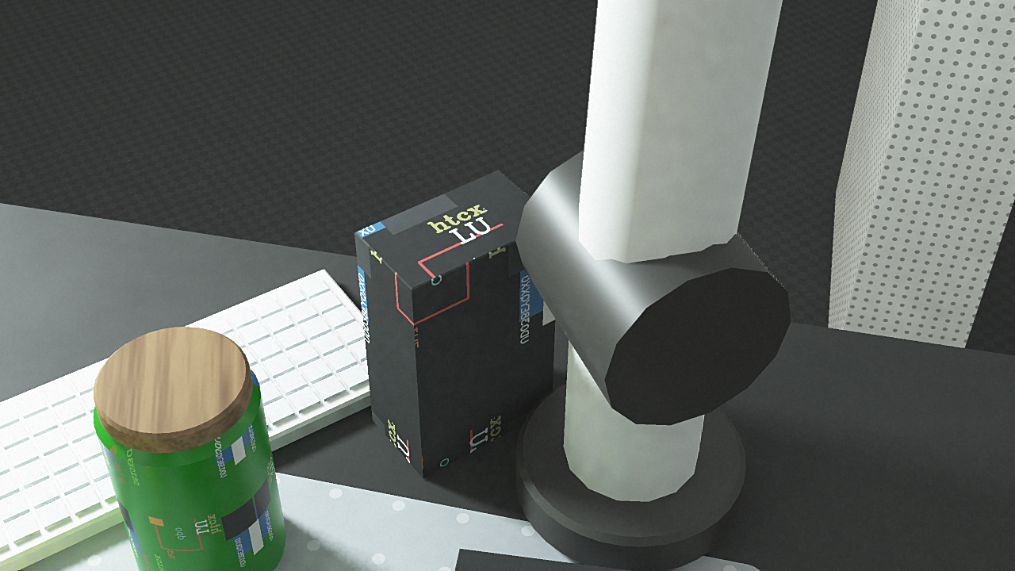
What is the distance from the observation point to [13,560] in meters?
0.781

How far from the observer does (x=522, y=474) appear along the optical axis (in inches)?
31.67

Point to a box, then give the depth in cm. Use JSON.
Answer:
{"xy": [453, 323], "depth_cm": 77.2}

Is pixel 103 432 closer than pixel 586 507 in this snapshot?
Yes

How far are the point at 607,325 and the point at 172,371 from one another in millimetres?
235

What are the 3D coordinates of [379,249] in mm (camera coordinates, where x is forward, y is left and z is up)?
(757, 74, 21)

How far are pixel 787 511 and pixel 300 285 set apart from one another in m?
0.379

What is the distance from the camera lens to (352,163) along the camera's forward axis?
2602mm

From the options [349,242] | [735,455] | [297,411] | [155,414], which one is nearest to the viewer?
[155,414]

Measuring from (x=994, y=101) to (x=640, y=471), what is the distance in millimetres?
1122

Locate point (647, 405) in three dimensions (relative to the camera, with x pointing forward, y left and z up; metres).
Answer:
(0.694, -0.074, -0.063)

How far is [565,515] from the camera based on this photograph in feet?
2.553

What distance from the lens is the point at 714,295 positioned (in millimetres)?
657

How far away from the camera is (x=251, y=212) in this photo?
248.6cm

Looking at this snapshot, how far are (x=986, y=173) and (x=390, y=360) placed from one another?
120.6 centimetres

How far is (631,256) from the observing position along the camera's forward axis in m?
0.661

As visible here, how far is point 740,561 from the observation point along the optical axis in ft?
2.615
